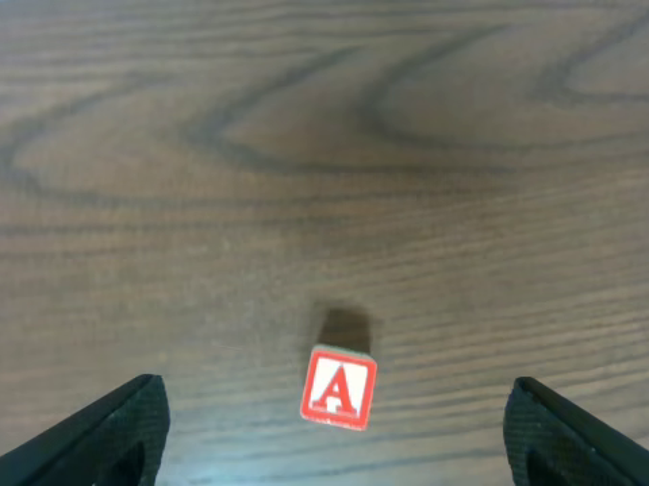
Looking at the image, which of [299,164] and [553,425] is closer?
[553,425]

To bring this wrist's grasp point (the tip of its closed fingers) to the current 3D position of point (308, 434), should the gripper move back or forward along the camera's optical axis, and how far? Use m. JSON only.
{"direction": "forward", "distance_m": 0.126}

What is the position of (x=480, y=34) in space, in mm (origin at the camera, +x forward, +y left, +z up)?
(253, -91, 122)

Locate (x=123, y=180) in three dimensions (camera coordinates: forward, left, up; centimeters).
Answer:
(24.0, 10.9, 3.4)

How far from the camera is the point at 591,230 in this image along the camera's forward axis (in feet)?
0.777

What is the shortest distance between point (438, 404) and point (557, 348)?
2.75 inches

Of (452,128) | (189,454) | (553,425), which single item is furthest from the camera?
(452,128)

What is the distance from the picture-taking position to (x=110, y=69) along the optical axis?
0.249m

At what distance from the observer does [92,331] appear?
9.01 inches

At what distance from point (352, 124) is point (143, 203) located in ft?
0.399

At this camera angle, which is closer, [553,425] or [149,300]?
[553,425]

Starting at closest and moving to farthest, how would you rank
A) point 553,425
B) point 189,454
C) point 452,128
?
point 553,425 < point 189,454 < point 452,128

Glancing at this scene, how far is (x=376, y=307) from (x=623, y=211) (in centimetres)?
14.8

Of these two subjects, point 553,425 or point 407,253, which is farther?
point 407,253

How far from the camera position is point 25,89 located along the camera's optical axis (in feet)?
0.813

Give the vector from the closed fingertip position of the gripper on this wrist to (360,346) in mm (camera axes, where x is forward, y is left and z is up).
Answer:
(133, -18, -20)

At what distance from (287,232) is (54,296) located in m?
0.126

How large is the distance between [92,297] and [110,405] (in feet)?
0.576

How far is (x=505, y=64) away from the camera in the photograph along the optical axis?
0.822ft

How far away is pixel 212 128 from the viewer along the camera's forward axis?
244 millimetres

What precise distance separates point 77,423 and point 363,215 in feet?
0.601

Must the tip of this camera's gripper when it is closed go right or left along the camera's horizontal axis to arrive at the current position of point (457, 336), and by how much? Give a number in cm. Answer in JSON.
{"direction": "right", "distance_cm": 6.9}

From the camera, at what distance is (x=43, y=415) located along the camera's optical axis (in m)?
0.223

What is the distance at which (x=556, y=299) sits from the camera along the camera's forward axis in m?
0.232

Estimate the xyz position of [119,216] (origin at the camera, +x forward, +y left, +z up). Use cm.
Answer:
(23.7, 11.0, 1.4)

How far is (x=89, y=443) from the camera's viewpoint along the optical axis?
0.068 m

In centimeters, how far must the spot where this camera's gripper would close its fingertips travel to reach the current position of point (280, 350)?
13.6
